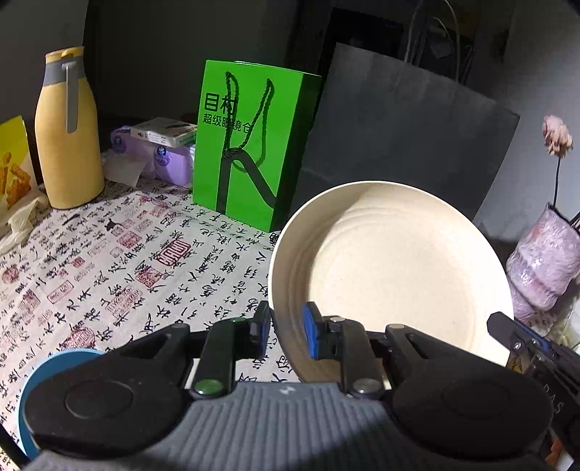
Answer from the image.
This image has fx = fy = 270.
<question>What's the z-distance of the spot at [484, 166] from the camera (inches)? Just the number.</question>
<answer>10.1</answer>
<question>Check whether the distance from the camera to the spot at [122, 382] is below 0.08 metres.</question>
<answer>yes</answer>
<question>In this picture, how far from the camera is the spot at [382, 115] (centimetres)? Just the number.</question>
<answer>30.4</answer>
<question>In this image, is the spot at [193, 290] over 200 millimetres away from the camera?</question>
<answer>yes</answer>
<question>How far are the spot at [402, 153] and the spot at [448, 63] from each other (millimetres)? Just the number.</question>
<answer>2708</answer>
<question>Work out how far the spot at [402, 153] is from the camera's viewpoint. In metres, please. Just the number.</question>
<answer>0.312</answer>
